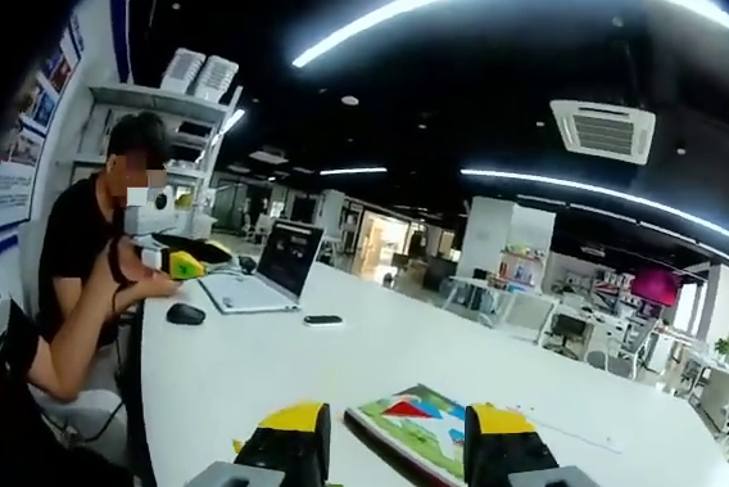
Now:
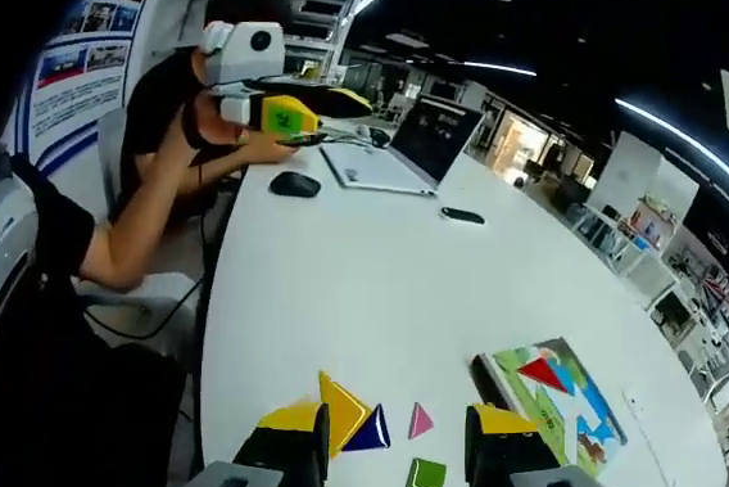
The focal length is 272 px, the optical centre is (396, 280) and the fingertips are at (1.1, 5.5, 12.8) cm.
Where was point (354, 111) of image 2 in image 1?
[222, 257]
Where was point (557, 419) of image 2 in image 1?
[428, 435]
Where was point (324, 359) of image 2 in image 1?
[233, 433]
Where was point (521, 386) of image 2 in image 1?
[387, 422]
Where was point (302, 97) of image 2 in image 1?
[191, 250]
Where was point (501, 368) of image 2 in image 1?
[366, 414]
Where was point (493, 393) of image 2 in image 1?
[365, 432]
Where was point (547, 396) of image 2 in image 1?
[413, 423]
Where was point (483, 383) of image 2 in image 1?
[356, 427]
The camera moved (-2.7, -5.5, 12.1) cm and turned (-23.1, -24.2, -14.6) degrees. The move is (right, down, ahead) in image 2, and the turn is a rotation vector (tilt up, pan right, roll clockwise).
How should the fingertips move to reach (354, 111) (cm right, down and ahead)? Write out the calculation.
Same point in image 1: (222, 257)
Lens distortion: too large to triangulate
Estimated depth ≈ 19.1 cm
Right of the camera ≈ -3.4 cm
Down from the camera ≈ -14.0 cm
From the fingertips = (right, down, depth) - fingertips = (-3.4, -14.0, 19.1) - (1.1, 5.5, 12.8) = (-4.5, -19.5, 6.3) cm
Between the fingers? no
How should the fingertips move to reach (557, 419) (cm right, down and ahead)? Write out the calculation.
Same point in image 1: (428, 435)
Lens distortion: too large to triangulate
Estimated depth ≈ 23.4 cm
Right of the camera ≈ 18.0 cm
Down from the camera ≈ 15.5 cm
From the fingertips = (right, down, depth) - fingertips = (18.0, 15.5, 23.4) - (1.1, 5.5, 12.8) = (16.9, 10.0, 10.6) cm
Between the fingers? no
